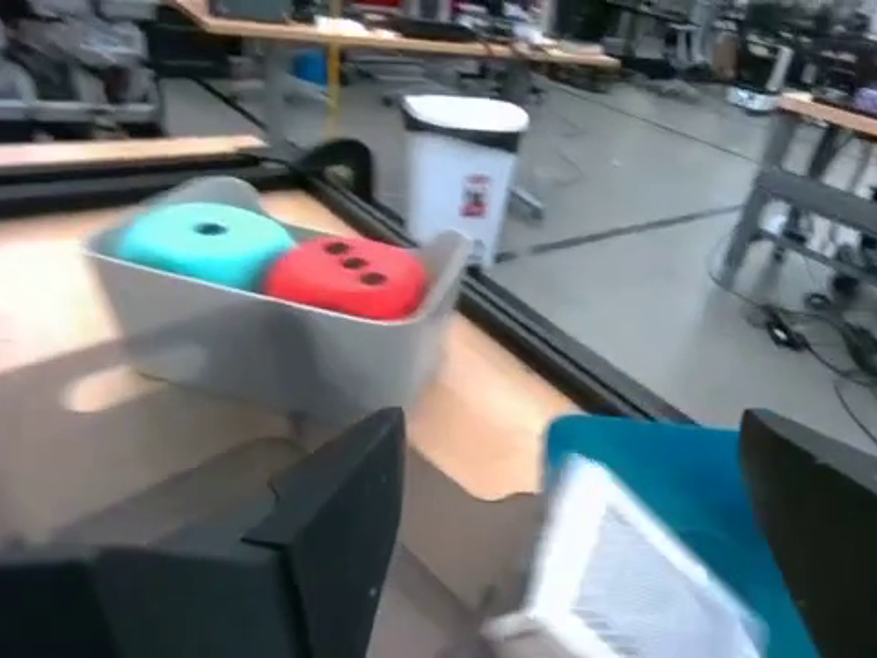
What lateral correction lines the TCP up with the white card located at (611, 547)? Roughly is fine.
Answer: right by 24 millimeters
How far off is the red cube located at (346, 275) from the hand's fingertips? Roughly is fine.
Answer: 246 millimeters
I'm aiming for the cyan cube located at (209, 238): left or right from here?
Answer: left
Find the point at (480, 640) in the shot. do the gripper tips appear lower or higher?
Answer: higher
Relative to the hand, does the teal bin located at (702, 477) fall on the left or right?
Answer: right
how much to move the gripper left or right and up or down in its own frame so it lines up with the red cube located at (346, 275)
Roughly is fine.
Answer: left by 108 millimeters, down by 30 millimeters
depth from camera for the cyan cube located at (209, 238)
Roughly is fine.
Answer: 335 millimeters
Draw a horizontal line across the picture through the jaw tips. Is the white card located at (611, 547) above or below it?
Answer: below
